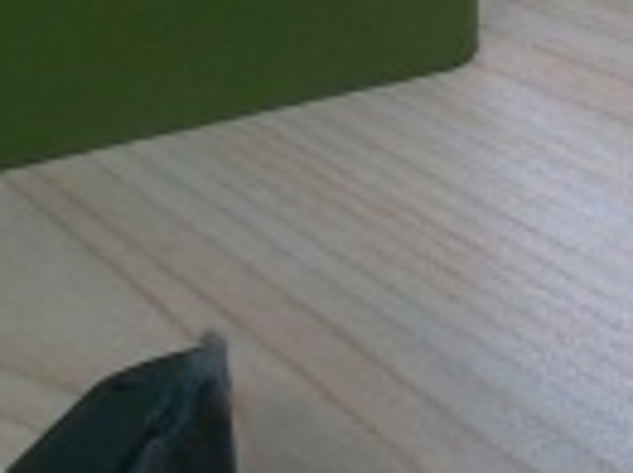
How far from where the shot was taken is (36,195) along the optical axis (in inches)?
6.09

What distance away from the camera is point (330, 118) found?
0.508ft

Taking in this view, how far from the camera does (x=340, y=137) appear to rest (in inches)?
6.00

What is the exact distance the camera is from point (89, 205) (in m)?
0.152

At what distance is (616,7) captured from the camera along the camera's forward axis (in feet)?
0.524

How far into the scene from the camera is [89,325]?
0.141 metres

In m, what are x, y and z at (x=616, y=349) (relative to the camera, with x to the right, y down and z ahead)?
(0.037, 0.014, 0.127)

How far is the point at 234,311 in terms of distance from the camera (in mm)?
139

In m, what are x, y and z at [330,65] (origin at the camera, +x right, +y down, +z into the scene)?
(0.003, -0.024, 0.151)

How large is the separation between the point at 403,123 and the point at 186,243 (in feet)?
0.114

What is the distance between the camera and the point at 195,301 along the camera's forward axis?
0.141 metres

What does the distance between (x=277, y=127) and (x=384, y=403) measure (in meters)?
0.047

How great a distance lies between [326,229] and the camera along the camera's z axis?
0.472 feet

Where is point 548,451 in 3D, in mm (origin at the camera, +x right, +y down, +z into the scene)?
(27, 25, 120)
